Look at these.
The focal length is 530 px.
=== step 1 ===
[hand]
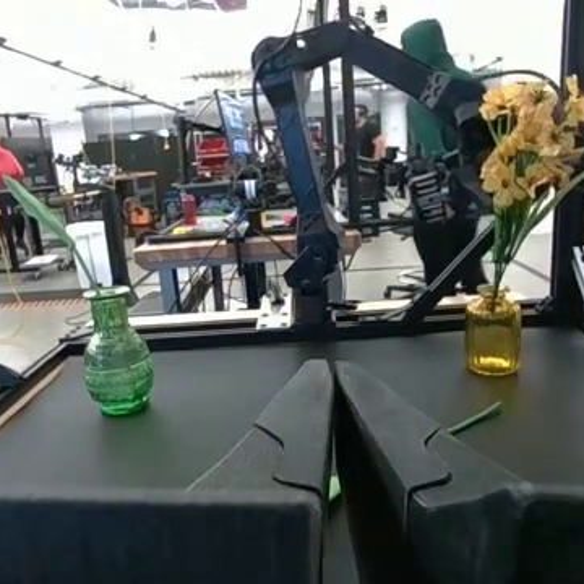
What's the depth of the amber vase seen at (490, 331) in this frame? Approximately 0.590 m.
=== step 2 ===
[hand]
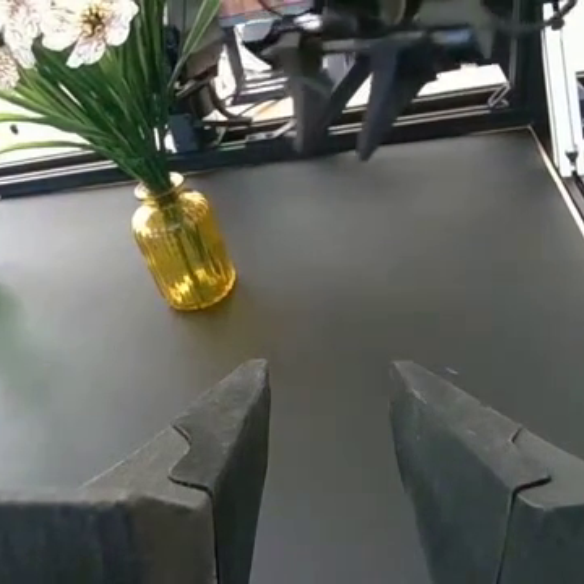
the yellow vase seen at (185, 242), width Approximately 0.060 m.
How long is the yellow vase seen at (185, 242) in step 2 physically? Approximately 0.093 m.
